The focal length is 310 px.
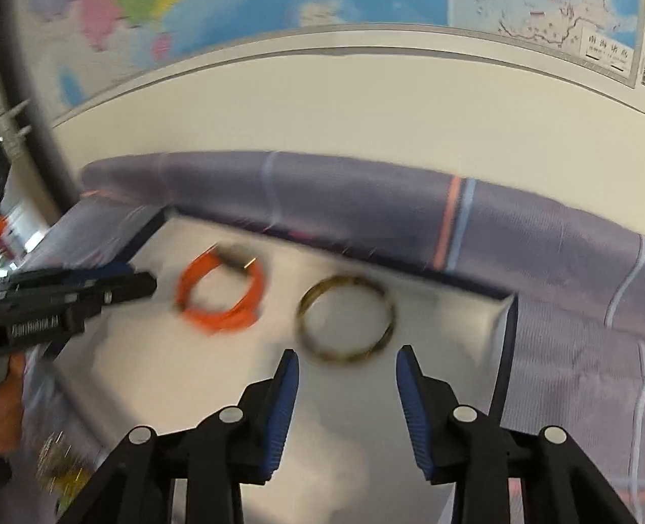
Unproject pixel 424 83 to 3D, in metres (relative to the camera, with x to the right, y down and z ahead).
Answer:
(0.068, -0.125, 0.181)

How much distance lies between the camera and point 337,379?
6.47 inches

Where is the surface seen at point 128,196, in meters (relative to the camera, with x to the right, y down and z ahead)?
(-0.296, -0.103, 0.401)

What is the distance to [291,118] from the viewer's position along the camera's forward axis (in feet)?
0.82

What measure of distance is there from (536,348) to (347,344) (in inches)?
4.70

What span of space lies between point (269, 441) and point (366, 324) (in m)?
0.12

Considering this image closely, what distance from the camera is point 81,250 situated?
30.2cm

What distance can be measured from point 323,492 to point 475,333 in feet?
0.41

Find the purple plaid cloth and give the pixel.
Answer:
(597, 275)

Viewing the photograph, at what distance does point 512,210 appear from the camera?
193 millimetres

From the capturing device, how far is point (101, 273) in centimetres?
18.2

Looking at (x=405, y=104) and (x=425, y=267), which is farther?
(x=405, y=104)

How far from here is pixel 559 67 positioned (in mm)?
124

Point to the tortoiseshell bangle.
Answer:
(345,318)

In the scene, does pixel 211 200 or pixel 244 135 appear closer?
pixel 244 135

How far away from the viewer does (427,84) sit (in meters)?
0.18

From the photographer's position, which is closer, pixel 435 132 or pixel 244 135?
pixel 435 132

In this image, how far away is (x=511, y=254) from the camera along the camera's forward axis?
20.7cm

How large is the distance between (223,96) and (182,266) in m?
0.17
